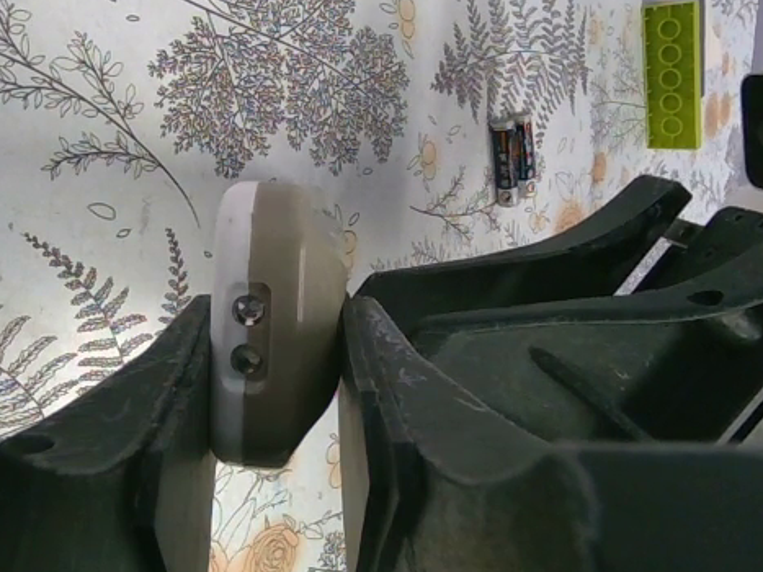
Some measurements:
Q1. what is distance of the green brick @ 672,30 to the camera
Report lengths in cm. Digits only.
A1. 45.0

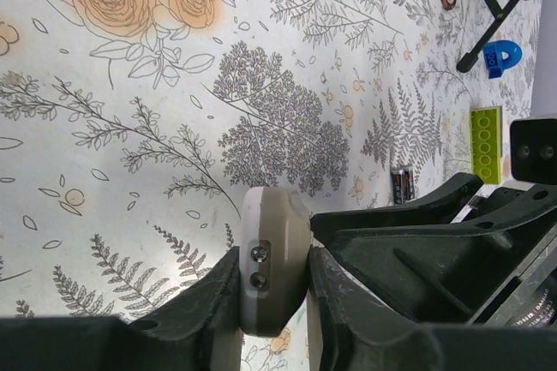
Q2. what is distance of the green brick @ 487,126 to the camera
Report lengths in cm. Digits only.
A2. 45.4

